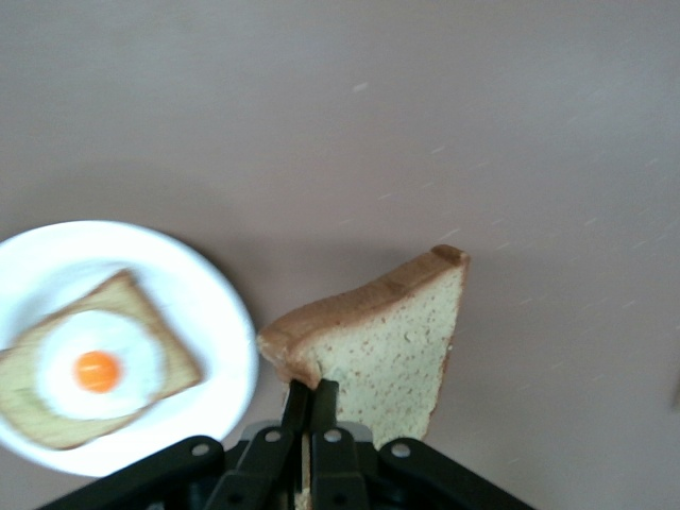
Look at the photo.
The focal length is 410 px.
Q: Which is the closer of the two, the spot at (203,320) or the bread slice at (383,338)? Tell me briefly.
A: the bread slice at (383,338)
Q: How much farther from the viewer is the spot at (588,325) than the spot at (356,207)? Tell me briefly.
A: Close to 0.057 m.
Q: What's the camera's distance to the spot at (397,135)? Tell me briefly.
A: About 0.334 m from the camera.
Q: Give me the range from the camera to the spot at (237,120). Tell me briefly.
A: Maybe 0.318 m.
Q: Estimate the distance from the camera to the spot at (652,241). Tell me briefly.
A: Depth: 0.386 m.
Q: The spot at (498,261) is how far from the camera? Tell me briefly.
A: 0.375 m, roughly.
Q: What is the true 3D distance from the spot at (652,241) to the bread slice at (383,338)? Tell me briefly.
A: Looks like 0.353 m.
